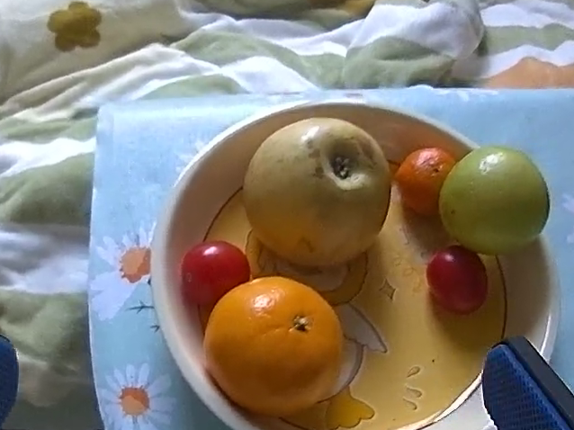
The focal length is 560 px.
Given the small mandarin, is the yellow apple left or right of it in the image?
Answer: left
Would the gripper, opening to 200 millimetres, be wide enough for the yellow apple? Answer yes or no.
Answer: Yes
